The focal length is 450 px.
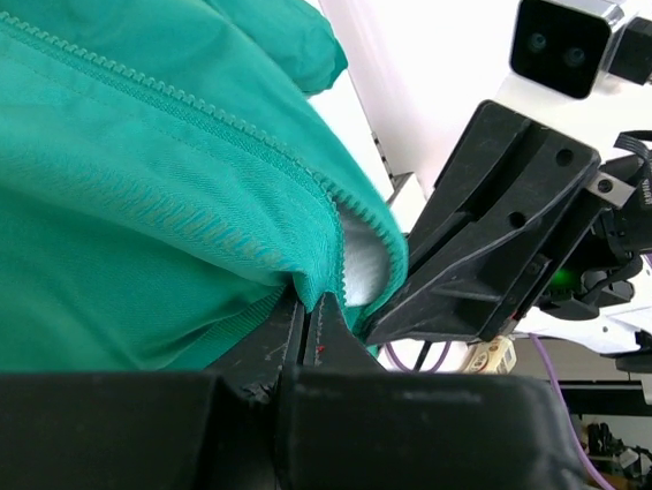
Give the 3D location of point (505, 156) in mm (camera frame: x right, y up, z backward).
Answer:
(80, 40, -202)

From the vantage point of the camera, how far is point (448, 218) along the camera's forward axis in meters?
0.20

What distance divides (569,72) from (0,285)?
244 millimetres

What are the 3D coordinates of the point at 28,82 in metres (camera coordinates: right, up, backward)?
(-0.090, 0.049, -0.137)

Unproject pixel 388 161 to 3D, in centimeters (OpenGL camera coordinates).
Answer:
(10.3, 13.5, -74.0)

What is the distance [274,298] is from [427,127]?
59.7 centimetres

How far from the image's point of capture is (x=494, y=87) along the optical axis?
2.013 feet

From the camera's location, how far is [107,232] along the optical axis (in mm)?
154

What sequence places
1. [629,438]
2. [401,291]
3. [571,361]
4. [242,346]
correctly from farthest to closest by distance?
[629,438]
[571,361]
[401,291]
[242,346]

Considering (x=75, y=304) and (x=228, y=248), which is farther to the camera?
(x=75, y=304)

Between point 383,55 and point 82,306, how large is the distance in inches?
23.95

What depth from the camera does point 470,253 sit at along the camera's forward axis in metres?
0.18

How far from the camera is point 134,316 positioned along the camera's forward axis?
0.16 meters

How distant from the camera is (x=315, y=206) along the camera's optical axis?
135mm

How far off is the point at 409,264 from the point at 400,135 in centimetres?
56.1

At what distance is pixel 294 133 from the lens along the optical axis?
145mm

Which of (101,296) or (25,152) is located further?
(101,296)

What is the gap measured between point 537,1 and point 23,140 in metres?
0.20

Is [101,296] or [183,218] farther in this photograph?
[101,296]

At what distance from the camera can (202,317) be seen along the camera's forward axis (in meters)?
0.15

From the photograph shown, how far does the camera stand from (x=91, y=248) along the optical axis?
0.16m

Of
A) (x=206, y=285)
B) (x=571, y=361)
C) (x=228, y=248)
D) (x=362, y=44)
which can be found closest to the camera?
(x=228, y=248)

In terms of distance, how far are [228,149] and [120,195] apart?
3.4 cm
